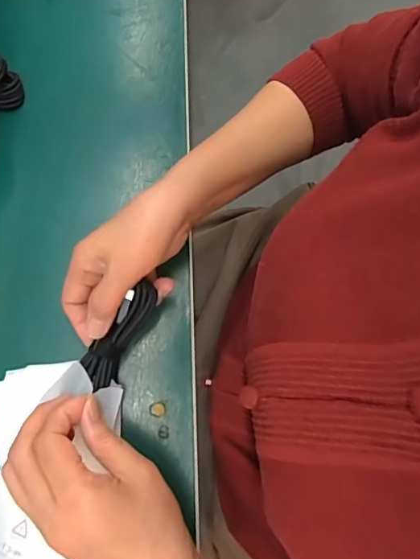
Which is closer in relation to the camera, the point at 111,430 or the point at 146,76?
the point at 111,430

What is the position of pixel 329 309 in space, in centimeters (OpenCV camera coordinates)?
(5.7, 1.1, 25.4)

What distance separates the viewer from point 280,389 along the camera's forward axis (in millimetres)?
265

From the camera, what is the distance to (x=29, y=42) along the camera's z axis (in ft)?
1.41

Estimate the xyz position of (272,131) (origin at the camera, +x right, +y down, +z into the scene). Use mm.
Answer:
(47, -120, 360)

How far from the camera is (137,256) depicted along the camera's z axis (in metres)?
0.31

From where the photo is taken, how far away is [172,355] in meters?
0.39

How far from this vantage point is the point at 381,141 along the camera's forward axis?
0.877ft

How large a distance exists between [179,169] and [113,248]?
3.15 inches

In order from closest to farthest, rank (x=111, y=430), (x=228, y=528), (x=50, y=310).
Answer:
(x=111, y=430) → (x=50, y=310) → (x=228, y=528)

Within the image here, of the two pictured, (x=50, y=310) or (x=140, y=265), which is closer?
(x=140, y=265)

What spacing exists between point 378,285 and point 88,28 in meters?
0.40

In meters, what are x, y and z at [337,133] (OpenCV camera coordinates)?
(0.106, -0.130, 0.405)

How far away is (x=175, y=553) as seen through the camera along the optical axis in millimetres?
285

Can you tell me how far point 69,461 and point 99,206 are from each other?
217 mm

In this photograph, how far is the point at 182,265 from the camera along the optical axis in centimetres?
39.5

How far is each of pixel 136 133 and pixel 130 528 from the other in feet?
1.04

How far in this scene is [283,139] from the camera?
0.37 meters

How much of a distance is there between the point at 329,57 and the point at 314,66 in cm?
1.3

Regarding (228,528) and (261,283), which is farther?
(228,528)

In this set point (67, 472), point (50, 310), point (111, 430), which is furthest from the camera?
point (50, 310)

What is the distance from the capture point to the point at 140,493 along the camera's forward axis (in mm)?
287

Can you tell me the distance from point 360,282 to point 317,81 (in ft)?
0.67
